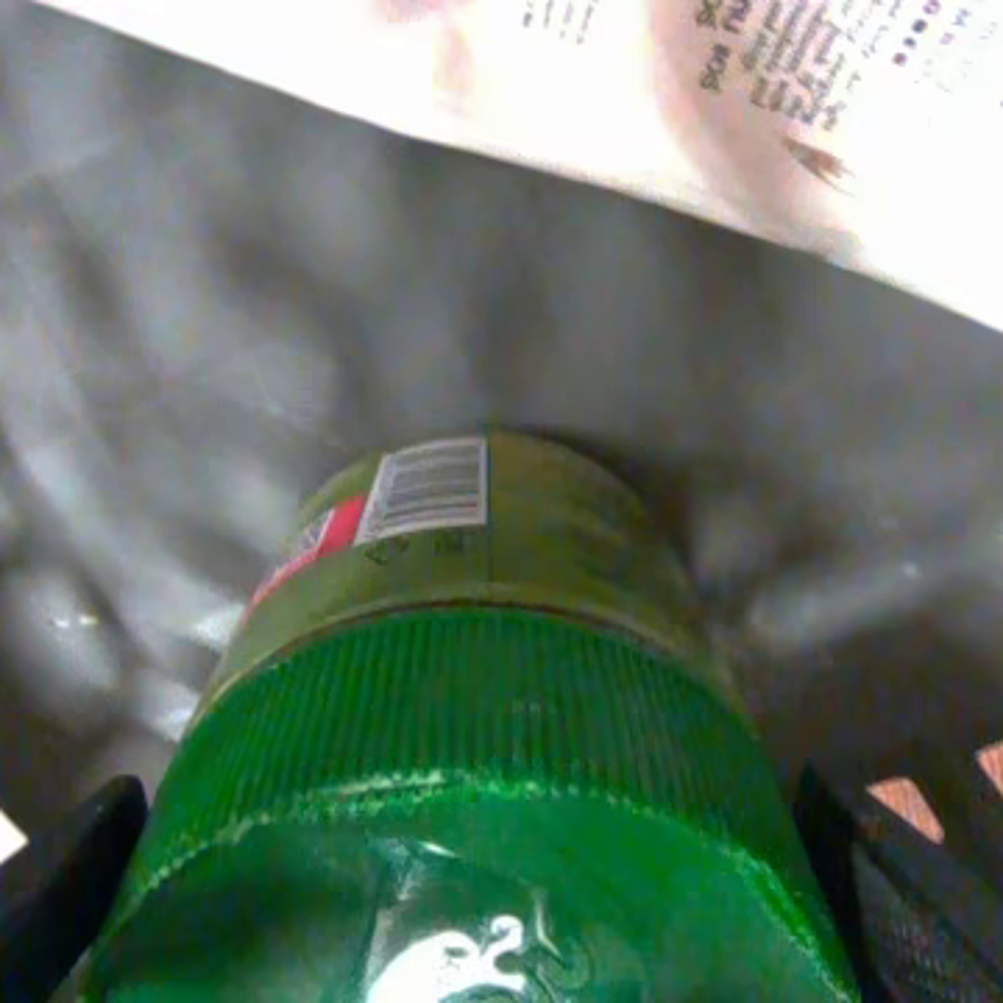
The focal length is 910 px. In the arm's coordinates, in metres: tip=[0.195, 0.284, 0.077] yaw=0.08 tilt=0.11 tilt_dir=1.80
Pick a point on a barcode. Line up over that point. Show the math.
Barcode: at (430, 488)
Spot straight below the gripper: (480, 587)
Error right in the picture ≈ -0.006 m
Error up in the picture ≈ 0.028 m
Picture right, in the arm's axes = (cos(yaw), sin(yaw)) = (cos(0.08), sin(0.08)) = (0.997, 0.080)
Picture up, in the arm's axes = (-sin(yaw), cos(yaw)) = (-0.080, 0.997)
Move = error right × picture right + error up × picture up = -0.006 × (0.997, 0.080) + 0.028 × (-0.080, 0.997) = (-0.008, 0.027) m
Goal = tip + move = (0.195, 0.284) + (-0.008, 0.027) = (0.187, 0.311) m
Distance to move = √((-0.008)² + 0.027²) = 0.028 m
Lined up already (within 0.02 m)? 0.028 ≥ 0.02, so no
